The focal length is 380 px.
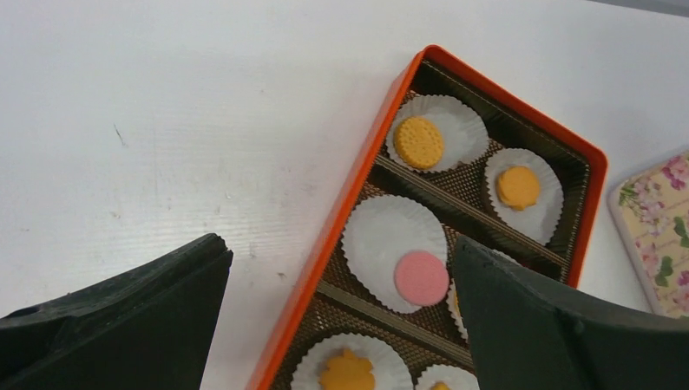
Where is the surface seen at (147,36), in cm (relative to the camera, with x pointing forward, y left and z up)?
(30.2, 15.9, 12.7)

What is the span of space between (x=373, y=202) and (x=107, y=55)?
0.778 ft

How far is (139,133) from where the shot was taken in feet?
0.94

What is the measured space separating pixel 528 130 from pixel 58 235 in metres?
0.39

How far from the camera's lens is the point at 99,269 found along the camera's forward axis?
26.3cm

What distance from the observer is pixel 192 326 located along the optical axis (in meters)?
0.12

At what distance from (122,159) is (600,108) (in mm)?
485

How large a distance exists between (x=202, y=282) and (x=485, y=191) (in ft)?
0.91

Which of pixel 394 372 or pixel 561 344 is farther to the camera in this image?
pixel 394 372

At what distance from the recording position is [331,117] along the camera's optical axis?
1.092 ft

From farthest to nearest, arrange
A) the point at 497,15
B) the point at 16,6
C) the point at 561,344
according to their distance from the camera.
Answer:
1. the point at 497,15
2. the point at 16,6
3. the point at 561,344

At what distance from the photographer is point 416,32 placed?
14.74 inches

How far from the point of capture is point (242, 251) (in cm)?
29.1

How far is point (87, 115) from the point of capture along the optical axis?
28.0 cm

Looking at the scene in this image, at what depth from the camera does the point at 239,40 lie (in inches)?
12.72

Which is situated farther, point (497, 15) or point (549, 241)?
point (497, 15)

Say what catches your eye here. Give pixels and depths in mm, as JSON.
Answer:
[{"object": "white paper cups", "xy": [378, 237], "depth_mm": 308}]

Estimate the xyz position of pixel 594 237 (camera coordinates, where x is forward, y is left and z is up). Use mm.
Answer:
(383, -260, -44)
